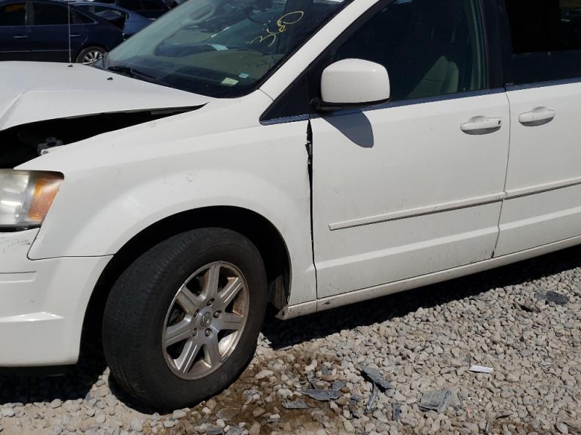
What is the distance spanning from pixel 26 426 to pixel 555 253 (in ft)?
12.3

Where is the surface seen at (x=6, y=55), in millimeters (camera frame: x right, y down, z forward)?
(-4876, -2789, 13396)

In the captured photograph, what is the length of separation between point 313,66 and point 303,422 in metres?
1.54

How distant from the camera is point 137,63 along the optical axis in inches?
162

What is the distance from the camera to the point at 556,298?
4771mm

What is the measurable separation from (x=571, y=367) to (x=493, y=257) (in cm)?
68

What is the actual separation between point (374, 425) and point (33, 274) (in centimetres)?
154

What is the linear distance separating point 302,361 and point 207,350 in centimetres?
65

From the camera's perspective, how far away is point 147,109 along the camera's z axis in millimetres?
3186

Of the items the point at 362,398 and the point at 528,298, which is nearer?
the point at 362,398

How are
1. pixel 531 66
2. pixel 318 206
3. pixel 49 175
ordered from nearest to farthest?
1. pixel 49 175
2. pixel 318 206
3. pixel 531 66

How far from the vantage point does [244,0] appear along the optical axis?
420cm

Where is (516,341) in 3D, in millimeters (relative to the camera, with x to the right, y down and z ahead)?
(1197, 654, 4224)

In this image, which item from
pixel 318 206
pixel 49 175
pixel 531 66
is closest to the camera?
pixel 49 175

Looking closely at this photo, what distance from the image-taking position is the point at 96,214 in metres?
2.99

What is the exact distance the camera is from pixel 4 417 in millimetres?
3390

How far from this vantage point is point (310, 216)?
3483 millimetres

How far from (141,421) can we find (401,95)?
1876 millimetres

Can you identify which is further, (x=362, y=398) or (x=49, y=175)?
(x=362, y=398)

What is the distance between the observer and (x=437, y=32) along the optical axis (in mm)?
3898

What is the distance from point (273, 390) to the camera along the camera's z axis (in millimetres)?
3644

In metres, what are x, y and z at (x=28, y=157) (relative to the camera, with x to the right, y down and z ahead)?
(-1.10, -0.26, 3.32)
